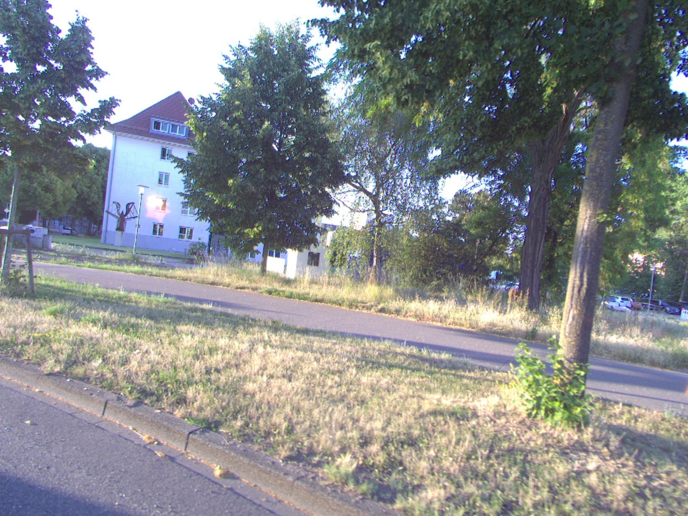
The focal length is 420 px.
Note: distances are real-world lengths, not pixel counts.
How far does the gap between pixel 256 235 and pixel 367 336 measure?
7788mm

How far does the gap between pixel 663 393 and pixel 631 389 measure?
1.91 feet

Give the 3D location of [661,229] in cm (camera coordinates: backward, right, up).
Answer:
(-1947, 1505, 129)

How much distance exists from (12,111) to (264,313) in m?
6.06

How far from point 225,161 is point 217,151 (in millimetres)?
418

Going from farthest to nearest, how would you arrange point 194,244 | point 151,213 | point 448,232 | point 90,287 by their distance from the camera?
point 151,213, point 194,244, point 448,232, point 90,287

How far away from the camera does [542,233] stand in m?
13.3

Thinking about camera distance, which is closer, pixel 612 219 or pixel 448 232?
pixel 612 219

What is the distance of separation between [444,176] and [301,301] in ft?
24.1

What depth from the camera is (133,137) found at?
46.5 meters

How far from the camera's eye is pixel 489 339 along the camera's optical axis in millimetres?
9581

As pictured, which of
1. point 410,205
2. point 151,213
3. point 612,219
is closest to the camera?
point 612,219

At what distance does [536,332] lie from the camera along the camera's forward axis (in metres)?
9.95

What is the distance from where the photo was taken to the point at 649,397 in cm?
615

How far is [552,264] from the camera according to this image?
67.7ft

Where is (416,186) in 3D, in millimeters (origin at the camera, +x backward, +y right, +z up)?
(-20986, 3614, 3415)

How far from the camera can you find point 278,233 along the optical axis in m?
15.4

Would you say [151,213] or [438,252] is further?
[151,213]

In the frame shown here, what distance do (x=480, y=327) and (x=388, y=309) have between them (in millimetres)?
2654

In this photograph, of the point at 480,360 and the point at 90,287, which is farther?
the point at 90,287

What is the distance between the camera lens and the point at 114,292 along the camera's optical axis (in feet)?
33.8

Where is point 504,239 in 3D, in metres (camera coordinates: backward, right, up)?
(-22.90, 8.81, 0.99)

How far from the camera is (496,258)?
82.2 ft
